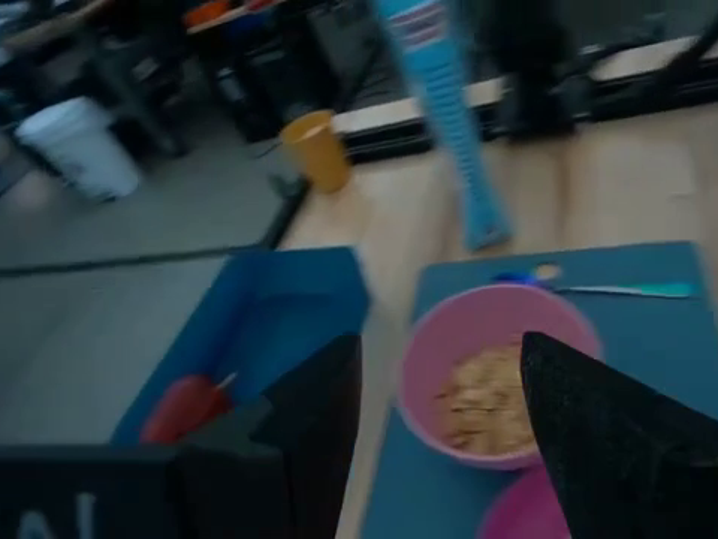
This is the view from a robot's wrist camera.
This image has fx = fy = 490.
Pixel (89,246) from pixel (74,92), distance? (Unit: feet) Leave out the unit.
3.9
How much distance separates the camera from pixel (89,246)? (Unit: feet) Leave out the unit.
10.4
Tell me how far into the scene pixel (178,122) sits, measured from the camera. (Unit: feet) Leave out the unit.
13.7
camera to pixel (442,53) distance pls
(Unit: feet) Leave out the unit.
1.3
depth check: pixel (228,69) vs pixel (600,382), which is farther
pixel (228,69)
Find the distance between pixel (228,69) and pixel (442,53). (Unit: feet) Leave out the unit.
9.8
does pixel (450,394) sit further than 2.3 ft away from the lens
no
